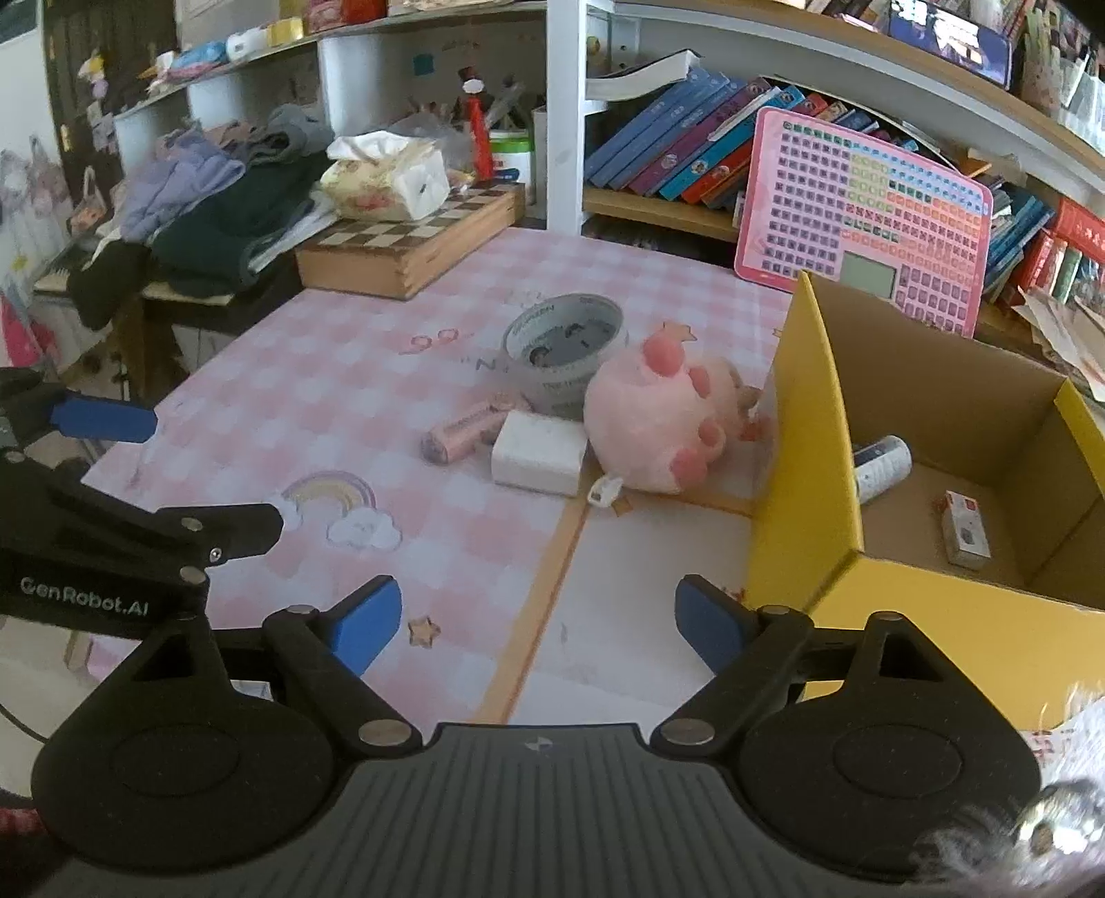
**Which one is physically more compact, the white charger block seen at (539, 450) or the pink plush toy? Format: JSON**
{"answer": "white charger block"}

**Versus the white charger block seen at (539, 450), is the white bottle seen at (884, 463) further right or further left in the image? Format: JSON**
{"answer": "right"}

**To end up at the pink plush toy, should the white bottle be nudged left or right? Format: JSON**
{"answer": "left"}

